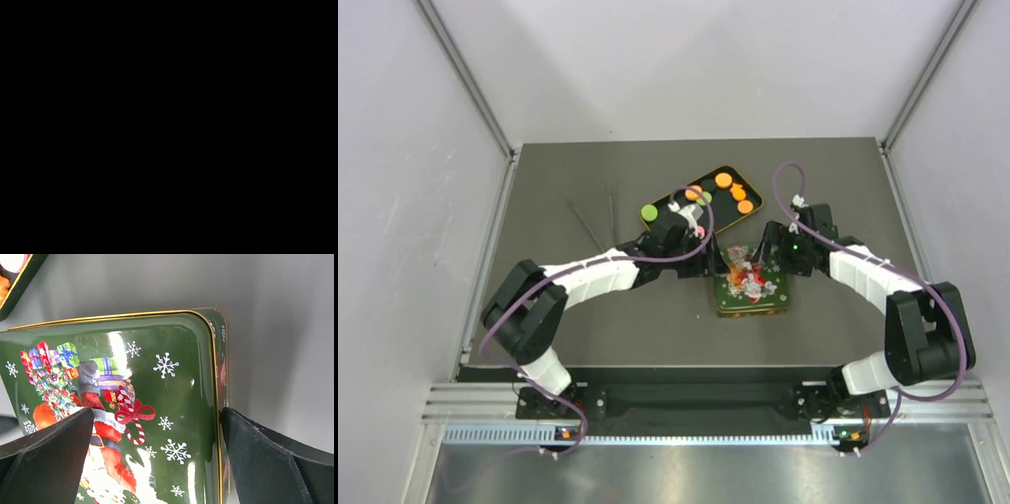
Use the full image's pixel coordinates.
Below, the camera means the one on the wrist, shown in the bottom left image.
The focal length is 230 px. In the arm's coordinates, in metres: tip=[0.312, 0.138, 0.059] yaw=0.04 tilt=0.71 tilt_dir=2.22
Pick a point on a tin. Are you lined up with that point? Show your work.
Tin: at (152, 386)
Going straight down, the gripper lands at: (157, 412)
Offset right in the image ≈ 0.006 m (measured in the arm's xy plane; from this camera angle, the point appears left of the landing spot)
Offset up in the image ≈ 0.025 m
Image right, in the arm's axes = (cos(yaw), sin(yaw)) = (cos(0.04), sin(0.04)) = (0.999, 0.040)
Image up, in the arm's axes = (-sin(yaw), cos(yaw)) = (-0.040, 0.999)
Move = offset right * image right + offset up * image up = 0.006 * (0.999, 0.040) + 0.025 * (-0.040, 0.999) = (0.005, 0.025) m
Goal = tip + move = (0.312, 0.138) + (0.005, 0.025) = (0.317, 0.163) m
Distance to move = sqrt(0.005^2 + 0.025^2) = 0.025 m
Lined up (within 0.02 m)? 0.025 >= 0.02, so no
